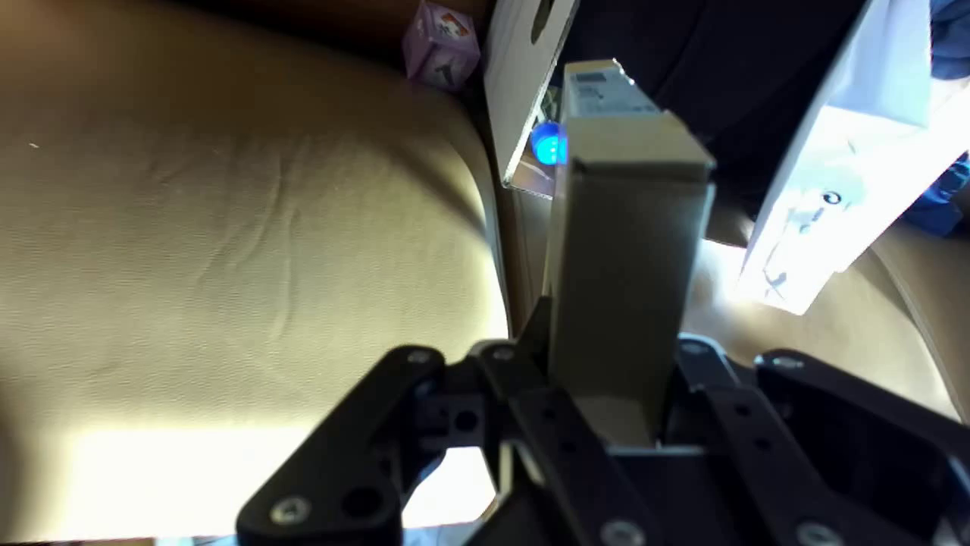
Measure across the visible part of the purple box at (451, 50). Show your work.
Real size ≈ 8.7 cm
Endpoints: (405, 35), (478, 59)
Apparent size = √((478 − 405)² + (59 − 35)²) = 77 px
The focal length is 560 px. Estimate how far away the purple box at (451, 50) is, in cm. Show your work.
Depth = focal length × real size ÷ apparent size = 560 × 8.7 ÷ 77 = 63.3 cm
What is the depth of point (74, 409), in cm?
31.1
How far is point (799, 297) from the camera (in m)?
0.492
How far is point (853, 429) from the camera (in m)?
0.106
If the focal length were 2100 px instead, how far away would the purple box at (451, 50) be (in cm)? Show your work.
Depth = focal length × real size ÷ apparent size = 2100 × 8.7 ÷ 77 = 237.3 cm
